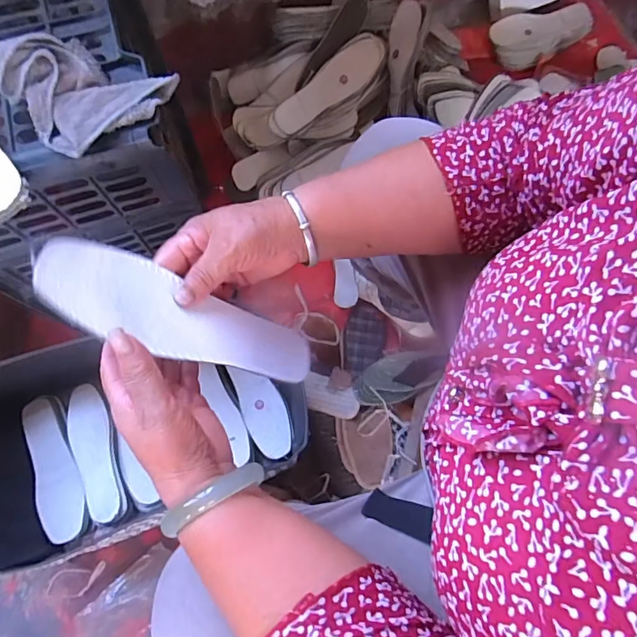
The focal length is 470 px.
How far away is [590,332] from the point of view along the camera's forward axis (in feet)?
0.724

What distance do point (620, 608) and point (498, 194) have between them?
27.8cm

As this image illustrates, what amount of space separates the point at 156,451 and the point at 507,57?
108.2 cm

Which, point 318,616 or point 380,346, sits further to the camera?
point 380,346

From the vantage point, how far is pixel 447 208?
37.2 centimetres

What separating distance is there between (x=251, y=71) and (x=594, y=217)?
85.1 centimetres

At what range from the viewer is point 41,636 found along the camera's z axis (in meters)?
0.738

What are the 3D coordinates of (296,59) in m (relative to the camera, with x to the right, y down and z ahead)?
(-0.043, -0.505, 0.924)

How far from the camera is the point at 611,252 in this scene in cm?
23.3

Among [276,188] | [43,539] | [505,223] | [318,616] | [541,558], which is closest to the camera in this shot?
[541,558]

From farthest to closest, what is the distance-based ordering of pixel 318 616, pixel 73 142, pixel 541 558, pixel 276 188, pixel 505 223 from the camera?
pixel 276 188 > pixel 73 142 > pixel 505 223 > pixel 318 616 > pixel 541 558

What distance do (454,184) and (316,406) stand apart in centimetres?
52.9

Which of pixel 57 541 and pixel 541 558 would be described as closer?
pixel 541 558

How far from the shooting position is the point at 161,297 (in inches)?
13.80

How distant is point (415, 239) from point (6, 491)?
0.704m

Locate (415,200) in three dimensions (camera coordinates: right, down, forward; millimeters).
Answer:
(76, -93, 371)

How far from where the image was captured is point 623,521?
0.185 metres

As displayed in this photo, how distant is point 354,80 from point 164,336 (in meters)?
0.738

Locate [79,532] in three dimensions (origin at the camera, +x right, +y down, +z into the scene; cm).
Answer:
(-38.2, 34.2, 74.9)

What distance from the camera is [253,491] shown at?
32.6 centimetres

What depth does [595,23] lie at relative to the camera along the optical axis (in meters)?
1.045

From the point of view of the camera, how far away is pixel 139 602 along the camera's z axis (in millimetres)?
743
